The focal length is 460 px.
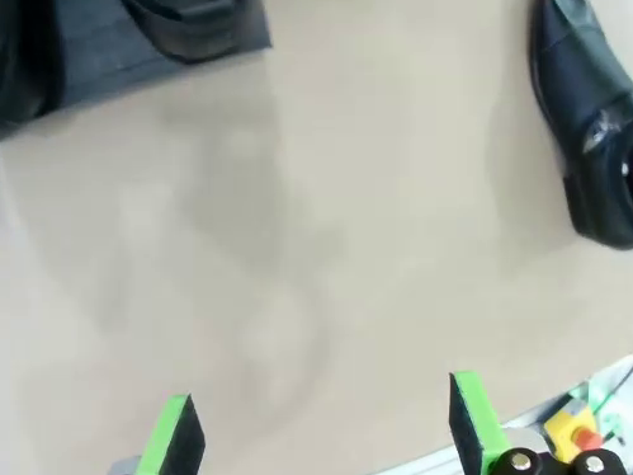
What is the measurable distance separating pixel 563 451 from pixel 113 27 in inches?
30.13

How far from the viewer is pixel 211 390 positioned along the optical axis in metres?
0.368

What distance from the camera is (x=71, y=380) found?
33.9cm

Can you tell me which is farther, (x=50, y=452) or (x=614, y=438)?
(x=614, y=438)

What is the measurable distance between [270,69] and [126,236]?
0.555 feet

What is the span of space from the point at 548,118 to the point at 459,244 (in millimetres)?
152

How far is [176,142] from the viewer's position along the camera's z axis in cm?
33.2

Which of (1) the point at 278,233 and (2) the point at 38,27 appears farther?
(1) the point at 278,233

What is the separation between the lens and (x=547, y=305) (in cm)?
43.4

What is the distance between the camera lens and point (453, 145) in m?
0.382

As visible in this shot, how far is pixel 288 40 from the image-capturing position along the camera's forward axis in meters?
0.338

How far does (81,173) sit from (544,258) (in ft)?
1.395

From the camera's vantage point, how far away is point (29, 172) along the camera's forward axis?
0.308 metres

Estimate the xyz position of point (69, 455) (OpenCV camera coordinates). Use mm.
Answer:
(-227, 195, 346)

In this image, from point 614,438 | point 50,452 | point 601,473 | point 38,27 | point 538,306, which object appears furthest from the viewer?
point 614,438

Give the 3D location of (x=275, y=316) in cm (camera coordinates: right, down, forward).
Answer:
(-3.3, 6.4, 37.1)

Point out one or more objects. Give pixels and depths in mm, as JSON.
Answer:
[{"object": "black stand", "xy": [100, 61], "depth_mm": 253}]

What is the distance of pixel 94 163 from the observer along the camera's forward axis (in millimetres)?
320
